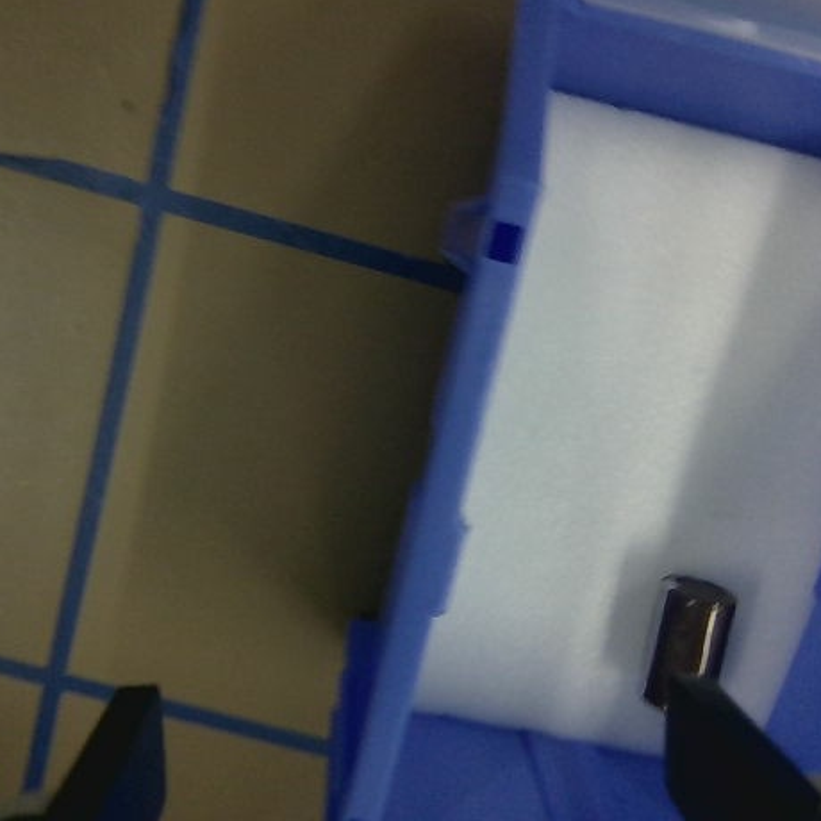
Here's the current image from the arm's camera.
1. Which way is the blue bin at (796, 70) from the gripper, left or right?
right
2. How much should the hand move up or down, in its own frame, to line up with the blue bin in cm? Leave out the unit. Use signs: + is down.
-15.5
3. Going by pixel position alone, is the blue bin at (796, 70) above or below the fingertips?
above
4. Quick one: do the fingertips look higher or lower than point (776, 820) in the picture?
higher
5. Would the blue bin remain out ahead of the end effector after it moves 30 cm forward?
no
